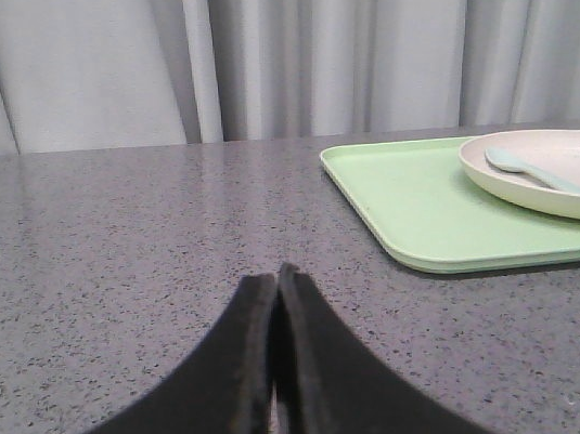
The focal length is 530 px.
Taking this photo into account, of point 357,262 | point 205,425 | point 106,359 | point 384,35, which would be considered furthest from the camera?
point 384,35

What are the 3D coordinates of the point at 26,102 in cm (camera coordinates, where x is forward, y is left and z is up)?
(59.8, 30.2, 13.2)

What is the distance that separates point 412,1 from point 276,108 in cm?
20.4

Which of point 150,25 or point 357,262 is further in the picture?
point 150,25

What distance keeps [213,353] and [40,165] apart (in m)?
0.561

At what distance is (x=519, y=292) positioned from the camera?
1.025 feet

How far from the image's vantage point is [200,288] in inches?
12.72

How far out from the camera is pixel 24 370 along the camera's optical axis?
0.842ft

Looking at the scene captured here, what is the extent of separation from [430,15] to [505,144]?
204 mm

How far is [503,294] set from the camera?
31.0 centimetres

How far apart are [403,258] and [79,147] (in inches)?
17.73

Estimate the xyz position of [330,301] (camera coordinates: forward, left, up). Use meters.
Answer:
(0.306, -0.023, -0.048)

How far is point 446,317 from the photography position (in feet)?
0.954

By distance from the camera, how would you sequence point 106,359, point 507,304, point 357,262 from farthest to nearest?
point 357,262 > point 507,304 > point 106,359

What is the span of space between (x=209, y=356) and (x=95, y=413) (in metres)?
0.174

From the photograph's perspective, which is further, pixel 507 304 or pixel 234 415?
pixel 507 304

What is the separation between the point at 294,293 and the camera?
11.0 cm

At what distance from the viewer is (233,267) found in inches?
13.65

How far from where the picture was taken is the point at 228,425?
0.208 ft

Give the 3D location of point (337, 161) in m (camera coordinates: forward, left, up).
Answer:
(0.548, -0.049, 0.057)

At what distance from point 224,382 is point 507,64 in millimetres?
699

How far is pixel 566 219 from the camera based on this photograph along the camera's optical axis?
40.0cm

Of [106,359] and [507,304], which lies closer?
[106,359]
